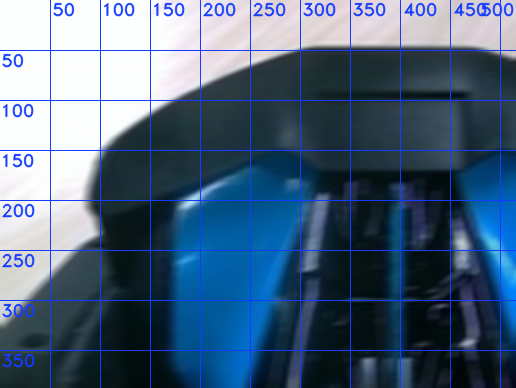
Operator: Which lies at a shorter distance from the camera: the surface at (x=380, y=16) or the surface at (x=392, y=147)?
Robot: surface at (x=392, y=147)
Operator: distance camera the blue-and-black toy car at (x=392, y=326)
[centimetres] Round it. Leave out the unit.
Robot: 7
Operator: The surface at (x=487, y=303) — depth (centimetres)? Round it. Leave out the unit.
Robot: 7
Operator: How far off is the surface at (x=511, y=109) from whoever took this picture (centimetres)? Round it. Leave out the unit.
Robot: 7
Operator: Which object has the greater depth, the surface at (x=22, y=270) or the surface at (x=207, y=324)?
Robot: surface at (x=22, y=270)
